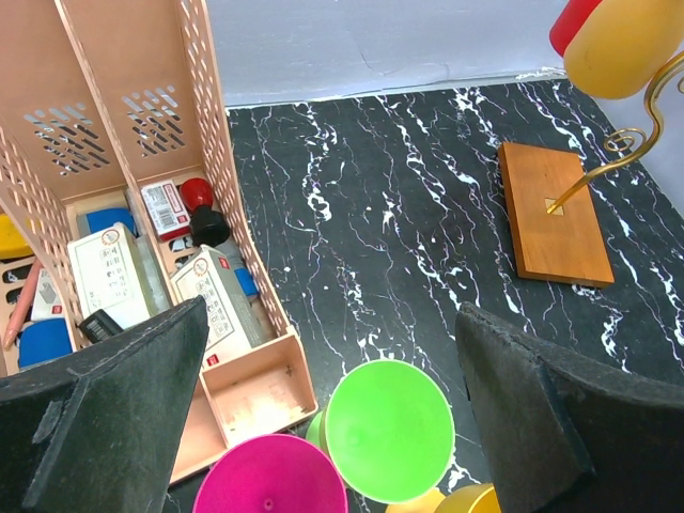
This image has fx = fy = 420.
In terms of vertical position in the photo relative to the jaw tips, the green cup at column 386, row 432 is further down.
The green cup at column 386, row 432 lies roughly 20.6cm from the fingertips.
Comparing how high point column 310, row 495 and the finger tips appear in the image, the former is lower.
